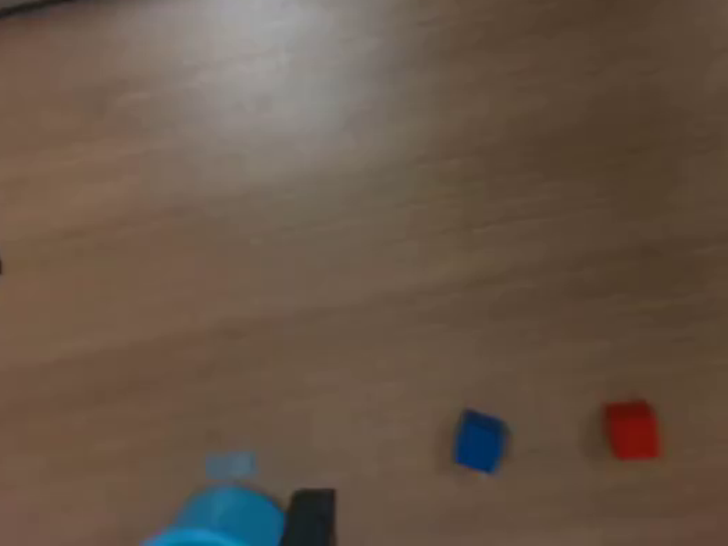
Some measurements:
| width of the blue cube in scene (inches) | 1.2 |
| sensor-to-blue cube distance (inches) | 19.9 |
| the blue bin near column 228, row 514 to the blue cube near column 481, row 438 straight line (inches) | 6.1 |
